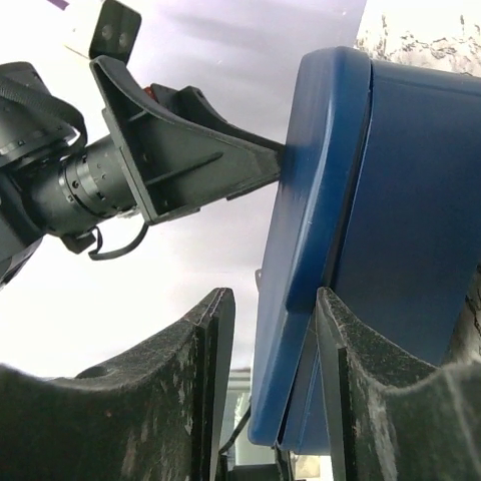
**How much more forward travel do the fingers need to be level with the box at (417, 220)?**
1.5 centimeters

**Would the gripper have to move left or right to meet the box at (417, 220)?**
right

